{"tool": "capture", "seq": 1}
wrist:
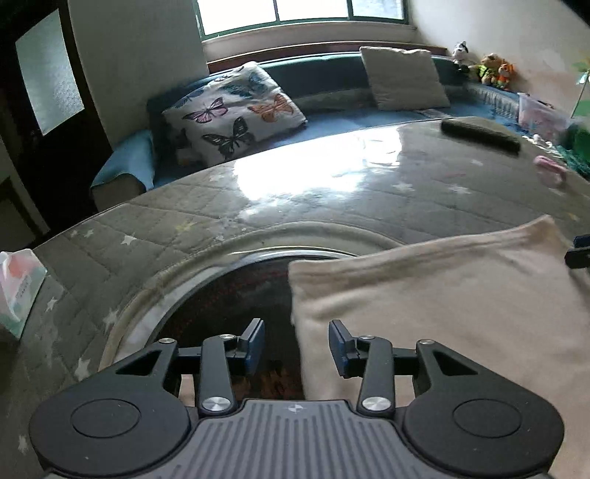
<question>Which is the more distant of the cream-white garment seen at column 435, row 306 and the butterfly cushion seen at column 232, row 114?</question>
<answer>The butterfly cushion.</answer>
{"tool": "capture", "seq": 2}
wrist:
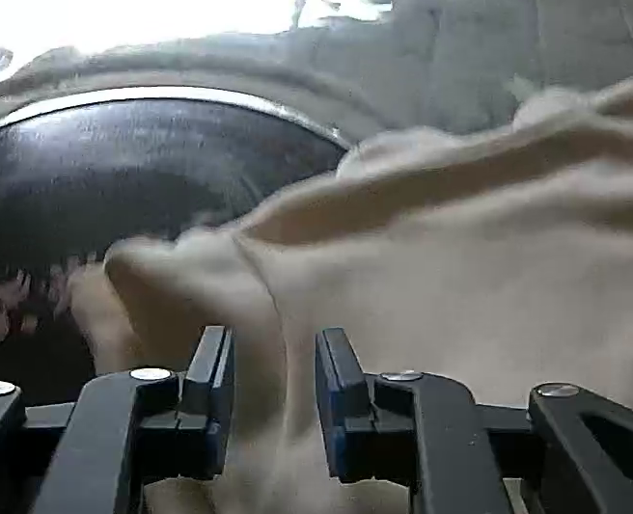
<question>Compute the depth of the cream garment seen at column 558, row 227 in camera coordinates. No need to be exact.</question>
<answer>226 millimetres.</answer>
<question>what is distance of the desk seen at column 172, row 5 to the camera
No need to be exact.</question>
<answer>396 millimetres.</answer>
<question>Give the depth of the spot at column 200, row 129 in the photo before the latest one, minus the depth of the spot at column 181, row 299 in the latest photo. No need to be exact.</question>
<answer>953 millimetres.</answer>
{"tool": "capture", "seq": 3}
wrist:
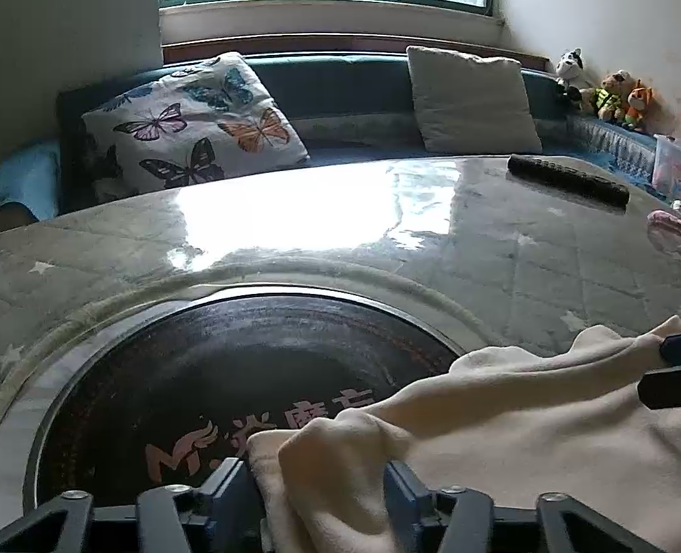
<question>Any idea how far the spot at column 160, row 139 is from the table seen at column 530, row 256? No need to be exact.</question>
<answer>1238 millimetres.</answer>
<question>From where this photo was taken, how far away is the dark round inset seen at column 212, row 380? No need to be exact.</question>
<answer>235 millimetres.</answer>
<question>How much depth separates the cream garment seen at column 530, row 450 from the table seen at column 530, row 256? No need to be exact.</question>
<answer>191 millimetres.</answer>
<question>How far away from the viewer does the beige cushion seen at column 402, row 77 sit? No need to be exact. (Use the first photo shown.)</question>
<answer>1436 millimetres.</answer>
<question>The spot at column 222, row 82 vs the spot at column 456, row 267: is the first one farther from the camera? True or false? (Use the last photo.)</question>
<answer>True.</answer>
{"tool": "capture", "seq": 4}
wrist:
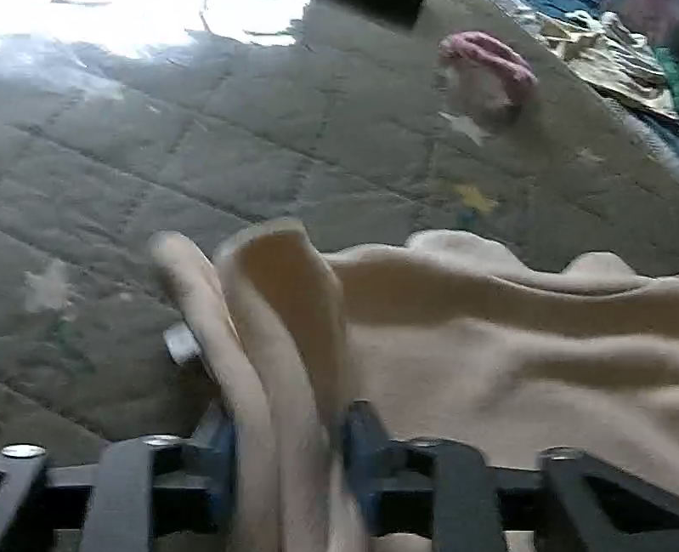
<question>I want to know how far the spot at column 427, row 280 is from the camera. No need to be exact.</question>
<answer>225 millimetres.</answer>
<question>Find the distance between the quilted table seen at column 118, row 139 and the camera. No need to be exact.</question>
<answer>296 millimetres.</answer>
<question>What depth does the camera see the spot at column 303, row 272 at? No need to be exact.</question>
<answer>178 millimetres.</answer>
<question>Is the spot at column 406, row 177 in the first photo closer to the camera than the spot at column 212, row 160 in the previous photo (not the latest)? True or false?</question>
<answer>True.</answer>
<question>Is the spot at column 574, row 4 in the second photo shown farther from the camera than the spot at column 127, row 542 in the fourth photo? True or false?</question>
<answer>True.</answer>
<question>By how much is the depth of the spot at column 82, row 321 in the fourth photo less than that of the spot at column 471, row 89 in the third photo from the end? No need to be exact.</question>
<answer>104 millimetres.</answer>
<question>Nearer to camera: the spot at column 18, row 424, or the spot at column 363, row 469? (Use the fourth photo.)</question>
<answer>The spot at column 363, row 469.</answer>
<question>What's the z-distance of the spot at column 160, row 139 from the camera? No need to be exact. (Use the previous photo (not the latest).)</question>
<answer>1304 millimetres.</answer>
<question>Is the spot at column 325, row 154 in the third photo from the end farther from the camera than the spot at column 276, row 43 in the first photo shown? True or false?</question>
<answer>False.</answer>
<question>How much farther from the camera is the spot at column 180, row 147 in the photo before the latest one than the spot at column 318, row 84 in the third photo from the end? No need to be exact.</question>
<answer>984 millimetres.</answer>
